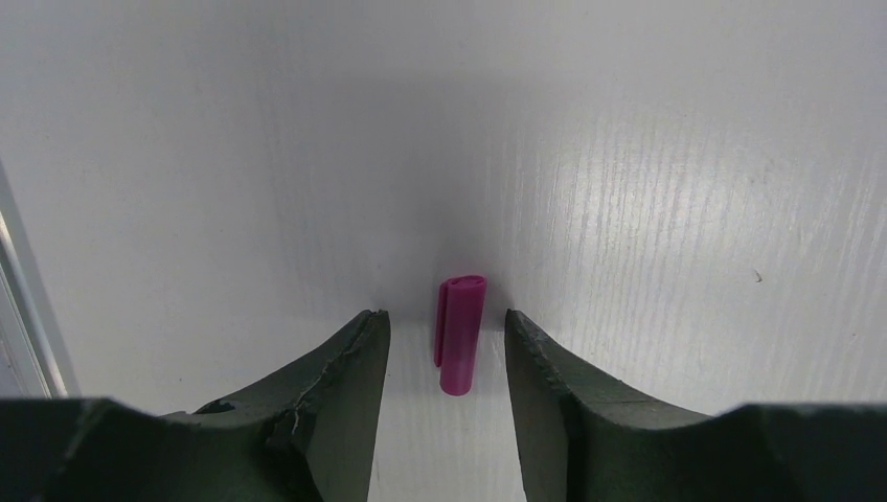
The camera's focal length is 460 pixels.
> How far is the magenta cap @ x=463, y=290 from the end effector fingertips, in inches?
~0.4 in
